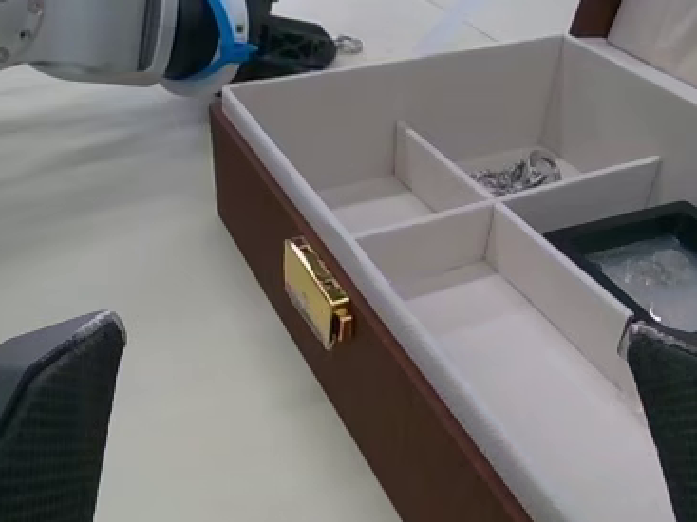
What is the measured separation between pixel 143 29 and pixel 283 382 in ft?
0.60

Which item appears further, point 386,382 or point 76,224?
point 76,224

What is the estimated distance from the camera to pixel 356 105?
307 mm

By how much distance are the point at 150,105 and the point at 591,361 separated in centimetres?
27.4

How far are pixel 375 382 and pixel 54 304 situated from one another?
5.41 inches

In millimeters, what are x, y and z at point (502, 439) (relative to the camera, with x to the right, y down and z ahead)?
(31, 36, 148)

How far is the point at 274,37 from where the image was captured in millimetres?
391

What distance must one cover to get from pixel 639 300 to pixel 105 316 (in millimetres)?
201

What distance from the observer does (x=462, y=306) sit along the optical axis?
0.26 metres

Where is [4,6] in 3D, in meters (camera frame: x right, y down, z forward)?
(-0.132, -0.097, 0.279)

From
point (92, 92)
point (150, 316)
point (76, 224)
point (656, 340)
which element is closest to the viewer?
point (656, 340)

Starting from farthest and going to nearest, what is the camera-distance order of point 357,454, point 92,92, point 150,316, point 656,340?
point 92,92 → point 150,316 → point 357,454 → point 656,340

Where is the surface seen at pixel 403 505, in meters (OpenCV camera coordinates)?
(0.014, 0.064, 0.192)

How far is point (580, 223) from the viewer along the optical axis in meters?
0.29

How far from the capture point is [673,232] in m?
0.28

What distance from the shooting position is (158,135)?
374 millimetres

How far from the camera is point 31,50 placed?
11.76 inches

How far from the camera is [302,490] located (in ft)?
0.67

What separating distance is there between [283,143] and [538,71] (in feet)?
0.41

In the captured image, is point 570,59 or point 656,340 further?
point 570,59

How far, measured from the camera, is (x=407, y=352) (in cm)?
17.7

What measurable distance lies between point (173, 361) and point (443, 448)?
0.11 meters
